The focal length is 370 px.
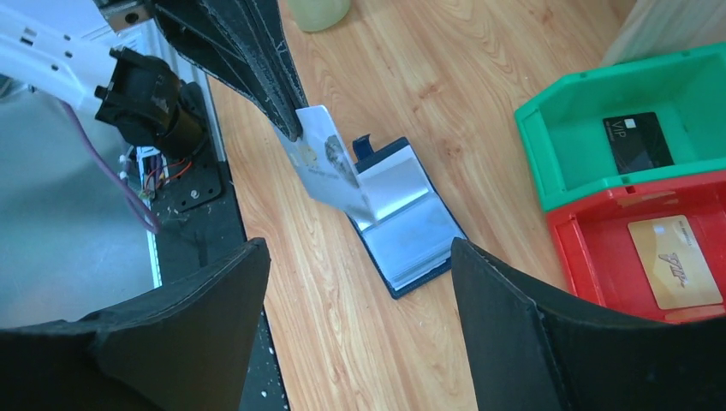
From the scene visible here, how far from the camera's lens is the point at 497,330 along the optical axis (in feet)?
0.315

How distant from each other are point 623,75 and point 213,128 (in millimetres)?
491

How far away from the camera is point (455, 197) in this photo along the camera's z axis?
1.377 ft

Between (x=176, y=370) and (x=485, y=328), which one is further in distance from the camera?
(x=485, y=328)

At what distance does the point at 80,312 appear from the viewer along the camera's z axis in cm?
46.7

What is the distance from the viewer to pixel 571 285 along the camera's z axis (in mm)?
335

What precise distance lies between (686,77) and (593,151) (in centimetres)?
10.2

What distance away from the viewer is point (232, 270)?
0.354 ft

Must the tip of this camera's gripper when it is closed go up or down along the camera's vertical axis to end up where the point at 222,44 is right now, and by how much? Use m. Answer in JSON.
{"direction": "up", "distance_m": 0.085}

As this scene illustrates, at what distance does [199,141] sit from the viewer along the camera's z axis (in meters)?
0.493

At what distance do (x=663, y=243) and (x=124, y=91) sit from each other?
56.7 cm

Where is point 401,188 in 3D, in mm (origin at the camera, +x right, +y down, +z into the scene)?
(47, -16, 411)

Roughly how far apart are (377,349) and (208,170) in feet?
1.027

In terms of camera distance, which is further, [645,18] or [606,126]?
[606,126]

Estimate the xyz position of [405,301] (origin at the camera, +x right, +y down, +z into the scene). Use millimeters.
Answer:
(50, 106, 395)

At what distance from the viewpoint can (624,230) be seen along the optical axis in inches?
14.49

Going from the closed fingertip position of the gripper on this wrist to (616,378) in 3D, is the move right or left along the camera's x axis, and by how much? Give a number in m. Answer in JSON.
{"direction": "right", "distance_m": 0.045}

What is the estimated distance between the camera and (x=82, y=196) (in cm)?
52.7

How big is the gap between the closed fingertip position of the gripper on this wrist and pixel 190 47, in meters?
0.121

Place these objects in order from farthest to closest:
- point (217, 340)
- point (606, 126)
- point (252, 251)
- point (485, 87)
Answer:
point (485, 87) → point (606, 126) → point (252, 251) → point (217, 340)

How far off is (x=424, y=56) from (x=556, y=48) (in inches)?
6.40

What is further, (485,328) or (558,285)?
(558,285)

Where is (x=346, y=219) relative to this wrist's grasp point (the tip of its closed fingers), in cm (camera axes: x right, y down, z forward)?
(-0.9, 0.1, 28.9)

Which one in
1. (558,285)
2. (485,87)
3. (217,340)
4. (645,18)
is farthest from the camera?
(485,87)

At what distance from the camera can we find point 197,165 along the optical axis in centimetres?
49.5

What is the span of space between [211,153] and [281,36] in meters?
0.388

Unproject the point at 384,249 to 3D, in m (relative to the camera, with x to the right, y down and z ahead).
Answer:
(0.028, 0.050, 0.404)
